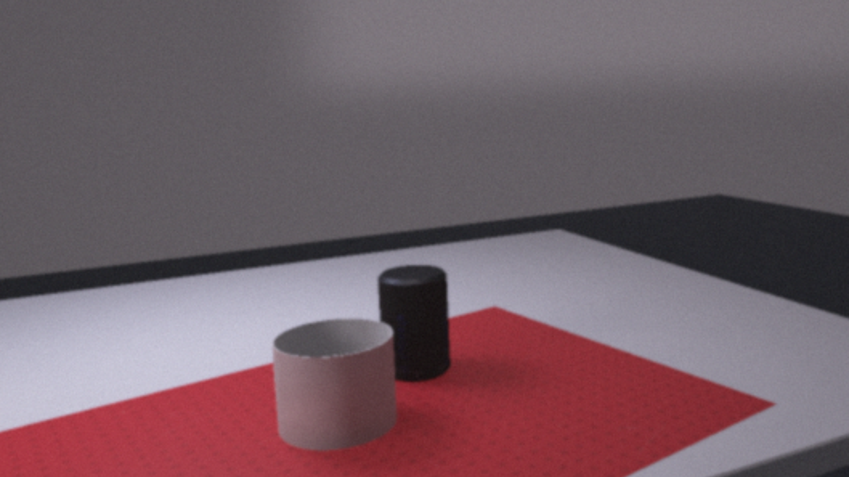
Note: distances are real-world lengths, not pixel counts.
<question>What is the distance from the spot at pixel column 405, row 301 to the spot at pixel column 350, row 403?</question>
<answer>15 cm</answer>
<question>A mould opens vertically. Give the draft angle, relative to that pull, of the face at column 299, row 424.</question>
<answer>0 deg</answer>
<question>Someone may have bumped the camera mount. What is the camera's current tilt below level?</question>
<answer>11 deg</answer>
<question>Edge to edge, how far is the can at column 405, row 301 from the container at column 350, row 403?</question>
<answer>5 cm</answer>
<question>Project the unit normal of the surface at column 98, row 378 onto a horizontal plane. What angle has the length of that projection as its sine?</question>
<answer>0 deg</answer>
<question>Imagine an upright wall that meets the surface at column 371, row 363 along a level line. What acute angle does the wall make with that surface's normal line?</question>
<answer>90 deg</answer>
